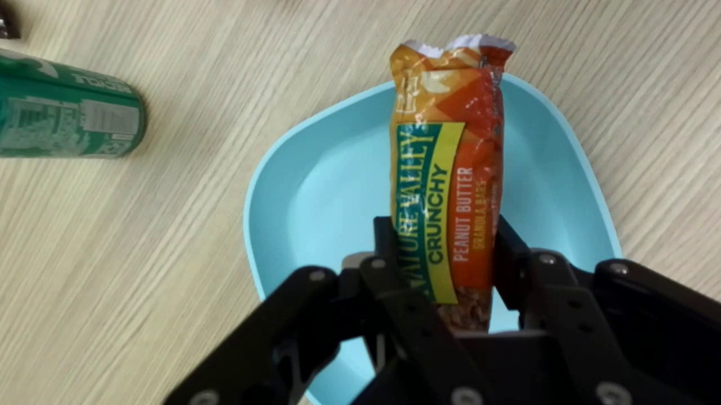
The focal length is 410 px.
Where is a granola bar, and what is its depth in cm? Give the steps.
Pixel: (445, 180)
Endpoints: (391, 175), (501, 186)
Apparent size = √((501 - 391)² + (186 - 175)²) = 111 px
Real size ≈ 3.8 cm
Depth = focal length · real size / apparent size = 410 · 3.8 / 111 = 14.0 cm
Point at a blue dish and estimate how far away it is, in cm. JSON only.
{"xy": [332, 185], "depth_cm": 25.3}
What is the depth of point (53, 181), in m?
0.307
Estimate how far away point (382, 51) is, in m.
0.244
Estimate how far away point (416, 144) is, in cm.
13.9
